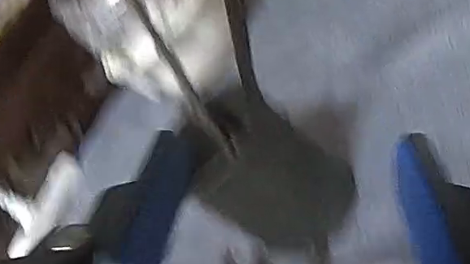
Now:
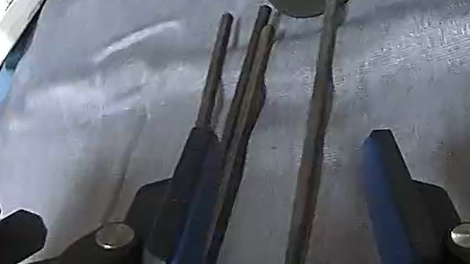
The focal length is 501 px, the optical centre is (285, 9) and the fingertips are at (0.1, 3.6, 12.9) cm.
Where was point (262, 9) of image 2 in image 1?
[256, 253]
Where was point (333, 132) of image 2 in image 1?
out of view
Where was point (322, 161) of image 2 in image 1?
out of view
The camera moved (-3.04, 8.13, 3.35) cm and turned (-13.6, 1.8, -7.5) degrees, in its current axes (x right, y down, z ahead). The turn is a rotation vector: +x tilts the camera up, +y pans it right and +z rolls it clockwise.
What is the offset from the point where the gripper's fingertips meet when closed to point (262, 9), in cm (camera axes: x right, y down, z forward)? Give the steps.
Match in image 1: (256, 253)
Lens distortion: too large to triangulate
Depth ~ 30.1 cm
Right of the camera = (x - centre x) * depth / focal length = (262 - 285) * 30.1 / 501 = -1.4 cm
Down from the camera = (y - centre y) * depth / focal length = (9 - 9) * 30.1 / 501 = 0.0 cm
From the fingertips = (right, down, depth) - fingertips = (-1.4, 0.0, 30.1) - (0.1, 3.6, 12.9) = (-1.5, -3.6, 17.2) cm
Between the fingers? no
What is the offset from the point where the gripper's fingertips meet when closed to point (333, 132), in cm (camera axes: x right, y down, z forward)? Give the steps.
Match in image 1: out of view, so can't triangulate
Depth ~ 22.5 cm
Right of the camera ~ 2.2 cm
Down from the camera ~ 5.7 cm
From the fingertips = (right, down, depth) - fingertips = (2.2, 5.7, 22.5) - (0.1, 3.6, 12.9) = (2.1, 2.1, 9.6) cm
Between the fingers? no
